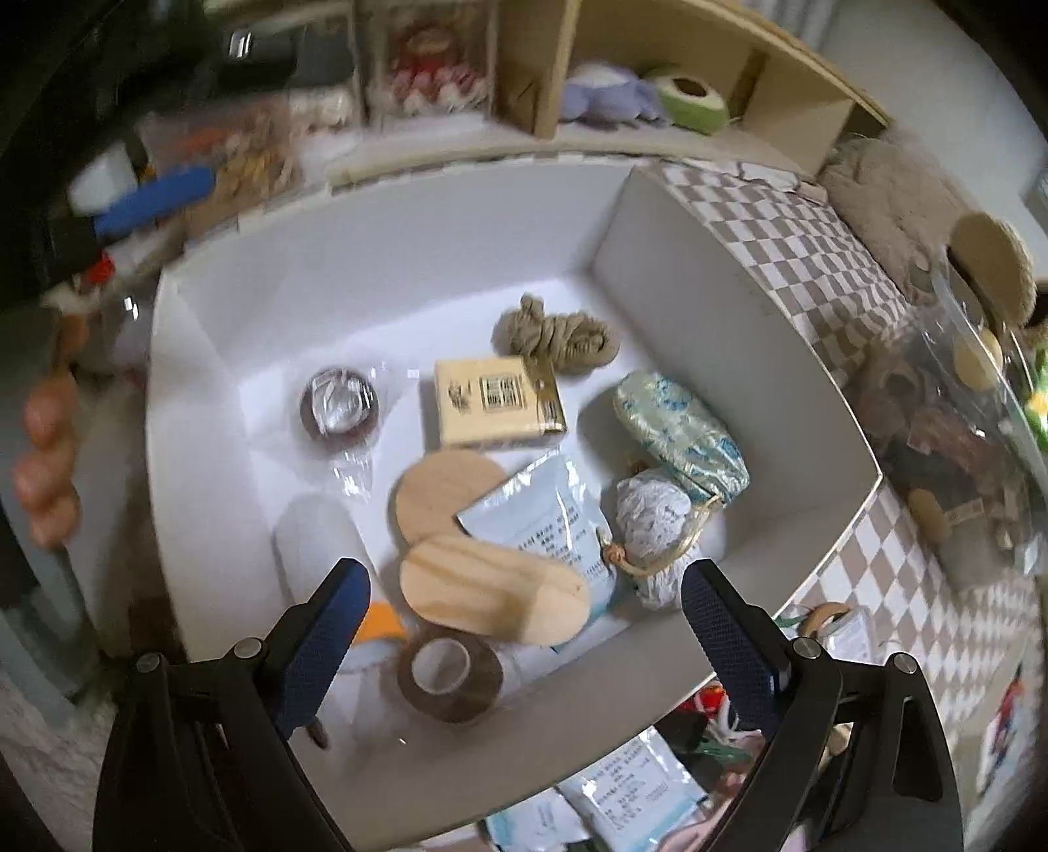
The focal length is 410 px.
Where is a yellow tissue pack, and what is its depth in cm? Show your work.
Pixel: (494, 399)
Endpoints: (437, 406), (557, 391)
Span in the image = √((557 - 437)² + (406 - 391)²) = 121 px
Actual span ≈ 7.2 cm
Distance = focal length · actual span / span in the image = 410 · 7.2 / 121 = 24.4 cm
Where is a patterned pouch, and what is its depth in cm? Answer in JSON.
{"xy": [682, 433], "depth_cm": 24.6}
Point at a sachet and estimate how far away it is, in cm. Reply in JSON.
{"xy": [551, 518], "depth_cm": 21.1}
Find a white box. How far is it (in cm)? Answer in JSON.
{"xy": [708, 276], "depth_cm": 22.5}
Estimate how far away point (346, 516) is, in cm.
19.4
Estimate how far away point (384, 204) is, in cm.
18.1
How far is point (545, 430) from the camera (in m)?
0.233
